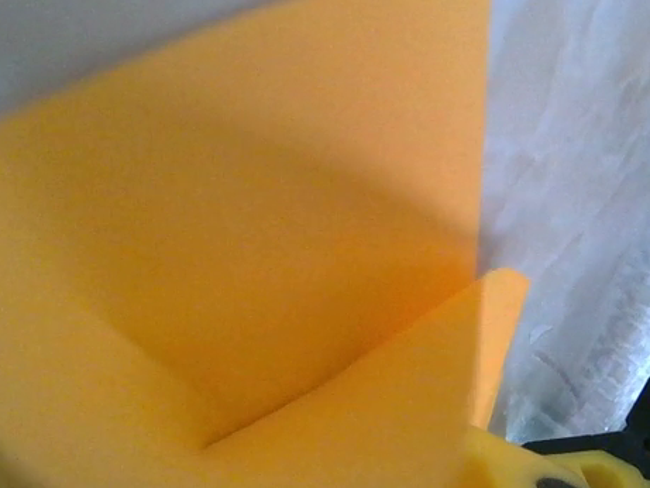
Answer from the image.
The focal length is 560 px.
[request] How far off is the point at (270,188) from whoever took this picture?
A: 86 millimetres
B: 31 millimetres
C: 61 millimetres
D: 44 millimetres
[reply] C
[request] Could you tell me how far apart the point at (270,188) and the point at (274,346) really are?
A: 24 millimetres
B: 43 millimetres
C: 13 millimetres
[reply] A
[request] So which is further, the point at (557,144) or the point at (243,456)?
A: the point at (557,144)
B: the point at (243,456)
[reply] A
